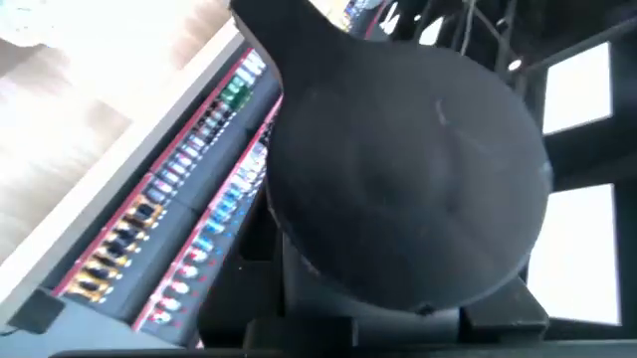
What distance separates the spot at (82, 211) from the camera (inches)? Around 17in
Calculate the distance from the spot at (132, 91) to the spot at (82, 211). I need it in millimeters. Around 323mm
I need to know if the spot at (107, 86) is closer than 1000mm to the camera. Yes
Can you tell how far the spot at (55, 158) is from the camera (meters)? Around 0.56m
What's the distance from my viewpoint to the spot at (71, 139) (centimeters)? Around 58cm
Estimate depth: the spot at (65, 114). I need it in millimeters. Around 582mm
